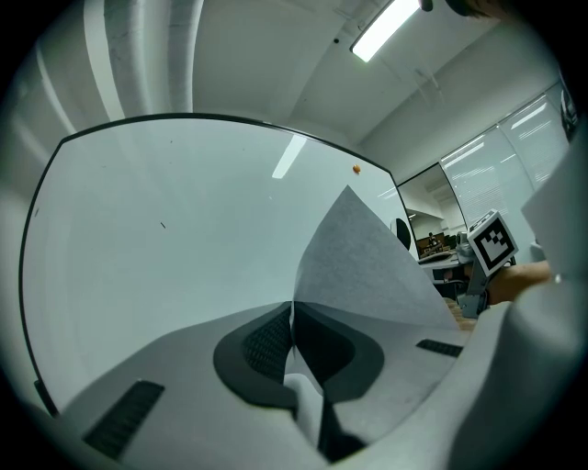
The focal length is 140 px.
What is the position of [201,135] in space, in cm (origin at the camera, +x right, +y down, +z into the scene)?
(-18.1, -19.5, 20.7)

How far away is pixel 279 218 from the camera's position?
0.231m

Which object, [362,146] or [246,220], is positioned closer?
[246,220]

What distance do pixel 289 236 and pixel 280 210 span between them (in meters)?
0.048

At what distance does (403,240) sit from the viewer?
0.352 metres

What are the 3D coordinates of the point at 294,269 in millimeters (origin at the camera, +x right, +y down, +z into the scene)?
(0, 56, 216)

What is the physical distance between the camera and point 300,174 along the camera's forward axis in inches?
11.12

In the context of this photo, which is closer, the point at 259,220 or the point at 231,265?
the point at 231,265

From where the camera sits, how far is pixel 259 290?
18.5cm

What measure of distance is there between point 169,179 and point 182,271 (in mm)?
145

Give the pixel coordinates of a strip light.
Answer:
(390,22)

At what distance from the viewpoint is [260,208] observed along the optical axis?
0.723 feet

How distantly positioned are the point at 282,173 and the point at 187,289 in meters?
0.251

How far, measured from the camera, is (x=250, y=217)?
209 millimetres

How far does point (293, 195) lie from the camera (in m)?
0.257

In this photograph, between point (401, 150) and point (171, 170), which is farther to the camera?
point (401, 150)

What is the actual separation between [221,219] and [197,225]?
36 mm

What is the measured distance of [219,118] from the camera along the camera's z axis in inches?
9.22
